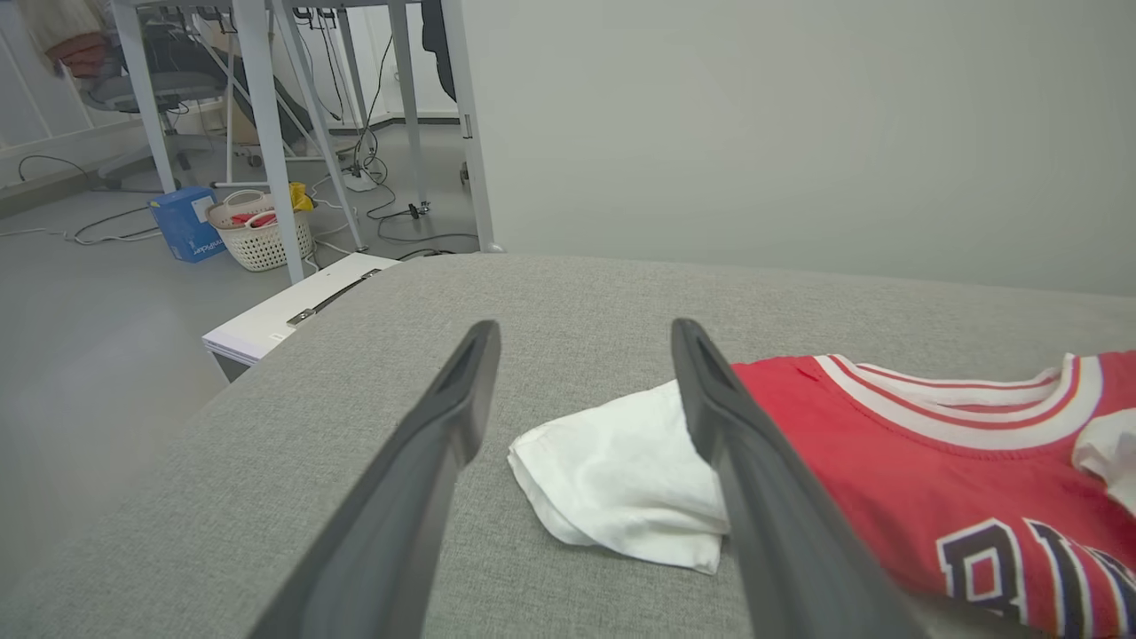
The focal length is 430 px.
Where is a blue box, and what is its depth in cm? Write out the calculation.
Pixel: (179, 207)
Endpoints: (178, 190), (201, 259)
Apparent size = sqrt((201 - 178)**2 + (259 - 190)**2) = 73 px
Physical size ~ 21.4 cm
Distance = focal length * physical size / apparent size = 430 * 21.4 / 73 = 126.1 cm
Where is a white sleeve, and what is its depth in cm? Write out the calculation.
Pixel: (617, 480)
Endpoints: (591, 409), (642, 559)
Apparent size = sqrt((642 - 591)**2 + (559 - 409)**2) = 158 px
Physical size ~ 8.0 cm
Distance = focal length * physical size / apparent size = 430 * 8.0 / 158 = 21.8 cm
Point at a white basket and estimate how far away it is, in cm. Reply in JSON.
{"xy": [254, 245], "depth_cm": 121.3}
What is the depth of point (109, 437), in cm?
75.3
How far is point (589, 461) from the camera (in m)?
0.220
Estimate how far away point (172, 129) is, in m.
2.118
